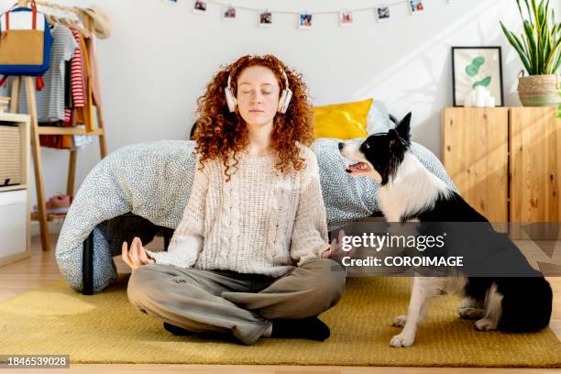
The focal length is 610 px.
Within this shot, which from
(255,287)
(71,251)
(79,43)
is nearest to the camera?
(255,287)

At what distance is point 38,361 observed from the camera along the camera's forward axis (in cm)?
151

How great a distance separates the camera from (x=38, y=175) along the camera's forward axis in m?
3.24

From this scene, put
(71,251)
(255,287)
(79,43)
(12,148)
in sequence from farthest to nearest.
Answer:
(79,43) > (12,148) > (71,251) > (255,287)

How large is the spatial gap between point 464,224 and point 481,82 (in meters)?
2.55

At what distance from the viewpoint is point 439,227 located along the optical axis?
167cm

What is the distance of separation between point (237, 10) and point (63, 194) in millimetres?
1670

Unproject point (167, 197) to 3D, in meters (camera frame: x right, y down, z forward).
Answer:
(-0.41, 0.04, 2.23)

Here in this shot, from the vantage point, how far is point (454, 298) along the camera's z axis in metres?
2.18

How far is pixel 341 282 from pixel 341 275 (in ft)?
0.07

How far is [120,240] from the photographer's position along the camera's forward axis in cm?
242

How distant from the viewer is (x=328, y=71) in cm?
409

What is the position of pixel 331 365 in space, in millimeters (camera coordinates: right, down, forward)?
(122, 426, 1462)

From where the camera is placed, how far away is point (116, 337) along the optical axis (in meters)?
1.70

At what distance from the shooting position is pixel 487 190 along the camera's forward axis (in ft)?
11.8

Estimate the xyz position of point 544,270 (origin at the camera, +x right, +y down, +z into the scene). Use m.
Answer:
(1.18, 0.37, 2.73)

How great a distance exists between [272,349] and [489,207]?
2.39m

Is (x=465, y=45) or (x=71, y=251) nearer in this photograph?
(x=71, y=251)

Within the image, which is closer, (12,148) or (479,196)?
(12,148)

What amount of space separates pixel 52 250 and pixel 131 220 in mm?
1054

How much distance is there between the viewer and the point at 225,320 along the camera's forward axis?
1553mm

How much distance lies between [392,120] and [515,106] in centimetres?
77
